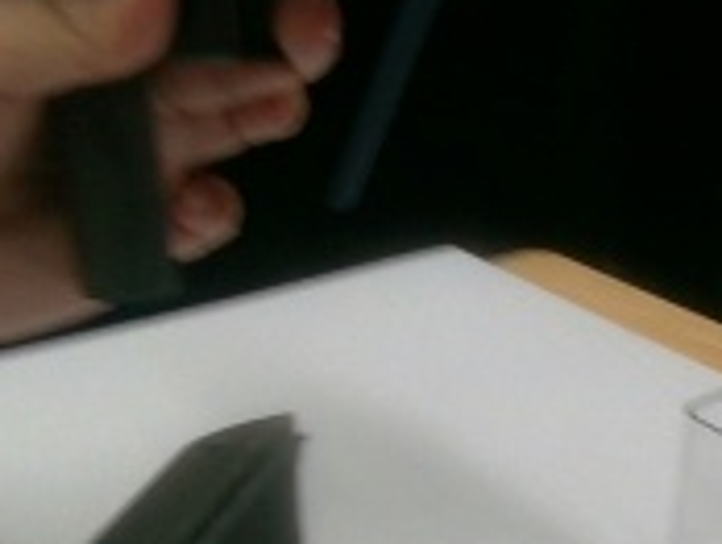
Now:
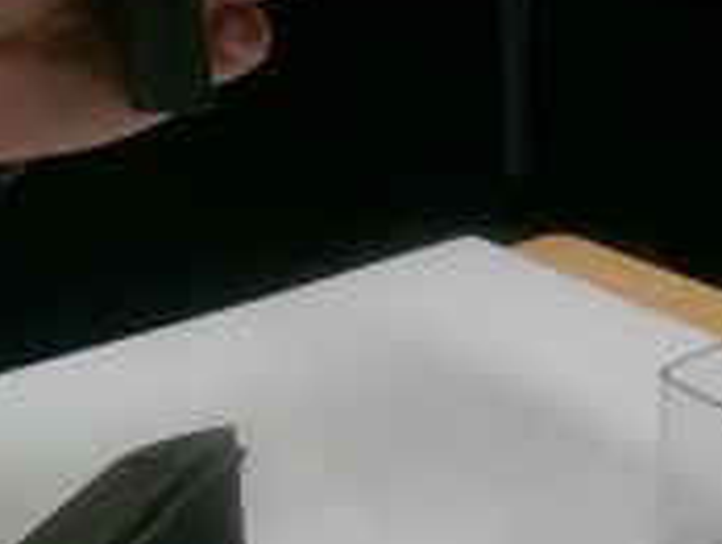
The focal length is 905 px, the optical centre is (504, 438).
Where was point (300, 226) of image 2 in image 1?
[267, 227]
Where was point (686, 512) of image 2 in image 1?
out of view
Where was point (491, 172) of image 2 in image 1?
[464, 184]
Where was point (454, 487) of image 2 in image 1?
[443, 515]
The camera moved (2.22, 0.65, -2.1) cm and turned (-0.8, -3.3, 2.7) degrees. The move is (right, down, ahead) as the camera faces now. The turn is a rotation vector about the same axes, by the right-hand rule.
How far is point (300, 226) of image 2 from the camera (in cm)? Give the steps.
In image 1: (267, 227)
Lens distortion: small
Corrected for the turn = (267, 227) rotated by (0.8, 3.3, -2.7) degrees = (311, 227)
Disparity in x = 311 - 300 = 11 px
Pixels from centre = 311 - 504 = -193 px
Depth = (focal length * move right - pixels from centre * move ahead) / disparity = (905 * 2.22 - (-193) * (-2.1)) / 11 = (2009.1 - 405.3) / 11 = 1603.8 / 11 = 145.8 cm
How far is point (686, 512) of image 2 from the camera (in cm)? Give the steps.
In image 1: out of view, so can't triangulate
Depth by eye ≈ 34.0 cm
